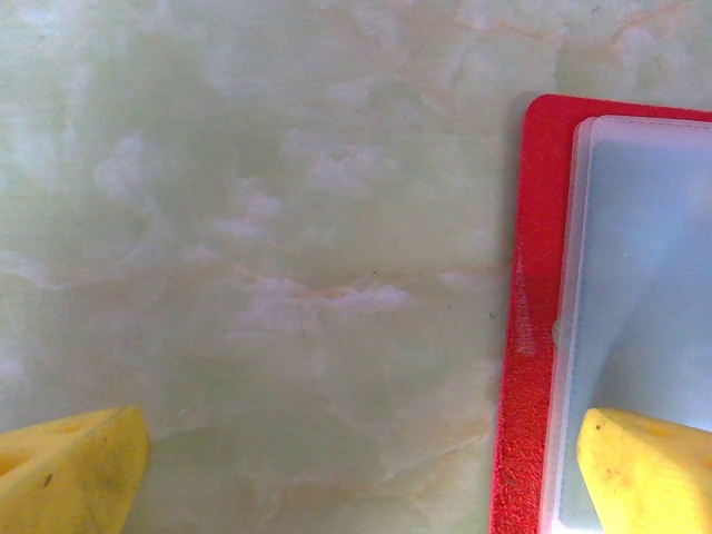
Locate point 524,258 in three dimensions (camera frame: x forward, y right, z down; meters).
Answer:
(0.101, 0.039, -0.002)

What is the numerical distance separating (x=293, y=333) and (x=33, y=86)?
82mm

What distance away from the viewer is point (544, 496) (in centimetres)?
9.8

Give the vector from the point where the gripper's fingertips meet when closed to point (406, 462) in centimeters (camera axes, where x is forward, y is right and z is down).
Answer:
(0.3, 1.0, 1.4)

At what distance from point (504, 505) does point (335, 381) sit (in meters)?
0.048

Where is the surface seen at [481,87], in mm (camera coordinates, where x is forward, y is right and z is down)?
(105, 30, -43)

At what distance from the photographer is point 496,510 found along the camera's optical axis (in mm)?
98

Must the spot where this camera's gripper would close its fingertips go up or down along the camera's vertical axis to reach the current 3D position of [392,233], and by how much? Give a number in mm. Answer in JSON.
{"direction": "up", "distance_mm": 38}

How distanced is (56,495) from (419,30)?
11.8cm

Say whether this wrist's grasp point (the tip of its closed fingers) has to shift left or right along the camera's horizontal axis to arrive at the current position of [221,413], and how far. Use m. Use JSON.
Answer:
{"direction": "left", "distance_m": 0.031}

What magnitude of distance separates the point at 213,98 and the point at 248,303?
0.159 feet

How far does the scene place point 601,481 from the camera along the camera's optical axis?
0.086m

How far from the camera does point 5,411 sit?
0.310ft

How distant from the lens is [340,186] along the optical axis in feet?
0.333

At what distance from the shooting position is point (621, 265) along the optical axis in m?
0.099

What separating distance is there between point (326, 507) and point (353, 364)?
0.032m

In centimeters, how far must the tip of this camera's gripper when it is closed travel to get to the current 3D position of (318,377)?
1.1

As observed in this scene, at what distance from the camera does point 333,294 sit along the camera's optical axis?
10.0 cm

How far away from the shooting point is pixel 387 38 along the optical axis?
104mm

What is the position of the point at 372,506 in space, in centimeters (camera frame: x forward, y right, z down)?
(9.7, 0.4, 5.4)

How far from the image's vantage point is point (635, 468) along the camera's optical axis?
0.076 meters
